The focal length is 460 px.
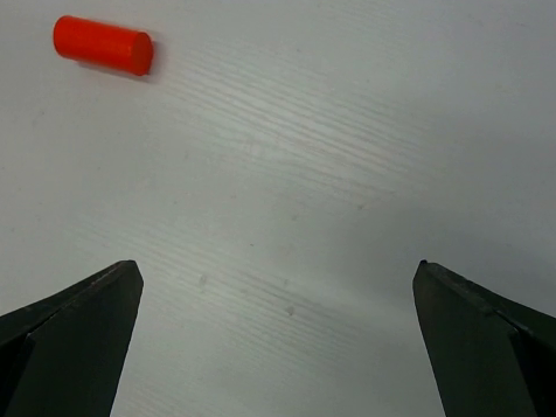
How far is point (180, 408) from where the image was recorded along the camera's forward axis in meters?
0.265

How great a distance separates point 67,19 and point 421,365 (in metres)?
0.265

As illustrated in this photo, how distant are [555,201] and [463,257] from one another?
2.00 inches

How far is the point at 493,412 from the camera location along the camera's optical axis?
93mm

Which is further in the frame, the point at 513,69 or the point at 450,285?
the point at 513,69

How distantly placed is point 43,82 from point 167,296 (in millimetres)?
150

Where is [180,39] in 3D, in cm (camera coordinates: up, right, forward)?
(9.6, -5.5, 25.8)

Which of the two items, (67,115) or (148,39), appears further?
(67,115)

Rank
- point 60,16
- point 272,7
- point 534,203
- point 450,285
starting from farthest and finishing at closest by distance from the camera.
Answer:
point 60,16 → point 272,7 → point 534,203 → point 450,285

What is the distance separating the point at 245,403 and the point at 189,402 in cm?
3.4

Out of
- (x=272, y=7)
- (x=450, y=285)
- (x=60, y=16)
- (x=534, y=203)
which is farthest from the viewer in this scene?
(x=60, y=16)

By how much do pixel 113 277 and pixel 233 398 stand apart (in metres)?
0.159

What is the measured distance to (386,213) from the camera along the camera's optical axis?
9.40 inches

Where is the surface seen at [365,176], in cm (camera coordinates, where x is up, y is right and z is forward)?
(1.6, 4.5, 24.0)

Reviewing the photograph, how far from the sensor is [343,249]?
244 millimetres

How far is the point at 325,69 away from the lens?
0.243 metres

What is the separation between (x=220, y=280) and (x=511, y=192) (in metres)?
0.158

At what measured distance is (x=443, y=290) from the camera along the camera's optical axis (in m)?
0.121

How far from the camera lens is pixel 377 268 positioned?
24.0 centimetres

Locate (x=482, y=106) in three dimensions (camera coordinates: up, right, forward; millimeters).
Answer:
(50, 102, 228)

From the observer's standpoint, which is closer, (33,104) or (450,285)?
(450,285)

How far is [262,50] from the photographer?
249mm

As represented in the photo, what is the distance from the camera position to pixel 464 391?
0.108 metres
